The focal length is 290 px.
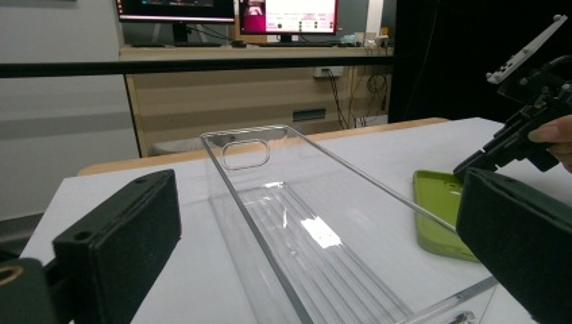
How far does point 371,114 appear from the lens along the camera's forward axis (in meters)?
1.923

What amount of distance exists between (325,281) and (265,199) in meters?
0.132

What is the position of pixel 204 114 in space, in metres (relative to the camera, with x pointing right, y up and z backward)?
(-0.414, 0.238, -1.466)

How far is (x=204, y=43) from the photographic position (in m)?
1.600

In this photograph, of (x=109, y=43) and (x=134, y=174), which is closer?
(x=134, y=174)

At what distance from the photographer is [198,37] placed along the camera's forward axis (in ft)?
6.376

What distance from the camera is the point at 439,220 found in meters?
0.161

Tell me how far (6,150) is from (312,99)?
1404 mm

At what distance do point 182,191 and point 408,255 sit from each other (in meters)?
0.258

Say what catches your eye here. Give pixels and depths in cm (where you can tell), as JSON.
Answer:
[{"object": "tray", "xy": [304, 223], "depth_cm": 28.4}, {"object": "case", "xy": [437, 208]}]

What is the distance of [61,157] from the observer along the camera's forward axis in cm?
123.1

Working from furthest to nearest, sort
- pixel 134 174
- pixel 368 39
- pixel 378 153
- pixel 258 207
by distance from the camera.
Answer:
pixel 368 39, pixel 378 153, pixel 134 174, pixel 258 207

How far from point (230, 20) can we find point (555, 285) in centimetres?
190.0

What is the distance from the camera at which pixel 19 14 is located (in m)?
1.020

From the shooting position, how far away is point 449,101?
1468 millimetres

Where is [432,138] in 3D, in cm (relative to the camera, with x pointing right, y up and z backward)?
(26.6, 4.3, -53.4)

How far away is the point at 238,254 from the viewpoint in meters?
0.223

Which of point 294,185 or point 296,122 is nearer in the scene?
point 294,185
